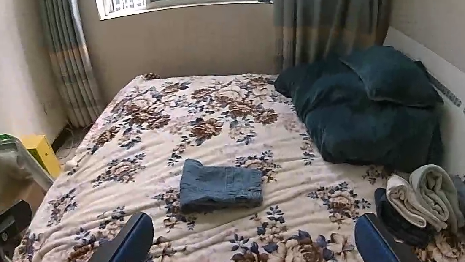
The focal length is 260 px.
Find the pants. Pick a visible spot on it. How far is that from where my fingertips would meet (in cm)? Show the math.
Where the fingertips would meet: at (258, 214), depth ~ 12.9 cm
Pants: at (220, 186), depth ~ 92.6 cm
Ahead = object depth - fingertip depth = 92.6 - 12.9 = 79.7 cm
Right of the fingertips ~ -13.0 cm
Down from the fingertips ~ 12.3 cm
Total distance = sqrt(ahead**2 + right**2 + down**2) = sqrt(79.7**2 + (-13.0)**2 + 12.3**2) = 81.7 cm
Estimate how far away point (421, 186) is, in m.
0.81
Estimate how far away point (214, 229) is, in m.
0.82
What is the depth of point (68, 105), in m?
1.92
